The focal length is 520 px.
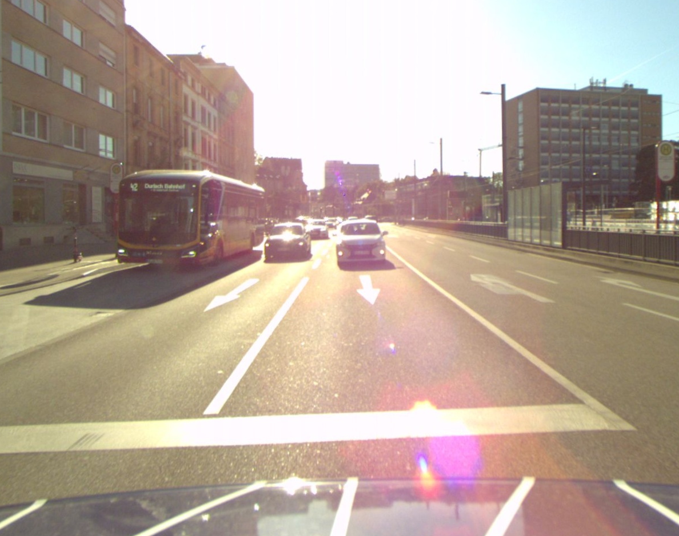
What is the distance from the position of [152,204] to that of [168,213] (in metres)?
0.51

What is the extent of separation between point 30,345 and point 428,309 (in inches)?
255

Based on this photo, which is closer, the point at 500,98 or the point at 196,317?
the point at 196,317

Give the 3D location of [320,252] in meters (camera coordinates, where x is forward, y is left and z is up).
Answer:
(24.83, 0.84, 0.81)

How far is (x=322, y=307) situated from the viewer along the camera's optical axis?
9945mm

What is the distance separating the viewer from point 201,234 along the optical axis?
16237 millimetres

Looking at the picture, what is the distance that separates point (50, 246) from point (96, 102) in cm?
1044

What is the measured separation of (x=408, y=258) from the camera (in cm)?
2218

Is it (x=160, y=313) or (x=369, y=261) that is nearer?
(x=160, y=313)

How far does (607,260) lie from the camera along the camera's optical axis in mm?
16983

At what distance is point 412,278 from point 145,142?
103 feet

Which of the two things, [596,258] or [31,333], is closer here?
[31,333]

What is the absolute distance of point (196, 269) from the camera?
17.5 meters

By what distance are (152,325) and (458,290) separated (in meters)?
6.96

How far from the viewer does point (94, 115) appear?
105 ft

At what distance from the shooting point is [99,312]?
10206mm

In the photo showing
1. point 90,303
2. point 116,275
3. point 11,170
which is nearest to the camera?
point 90,303

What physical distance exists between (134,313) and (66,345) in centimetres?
244

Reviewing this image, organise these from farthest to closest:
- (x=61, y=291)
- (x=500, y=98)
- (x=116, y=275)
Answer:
(x=500, y=98)
(x=116, y=275)
(x=61, y=291)

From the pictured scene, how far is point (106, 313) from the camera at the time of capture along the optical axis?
10.1m

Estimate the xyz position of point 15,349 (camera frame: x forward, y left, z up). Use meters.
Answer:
(7.40, 4.43, -1.08)

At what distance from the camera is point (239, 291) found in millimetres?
12632

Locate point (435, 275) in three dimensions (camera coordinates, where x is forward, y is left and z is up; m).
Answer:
(15.87, -2.96, -0.18)
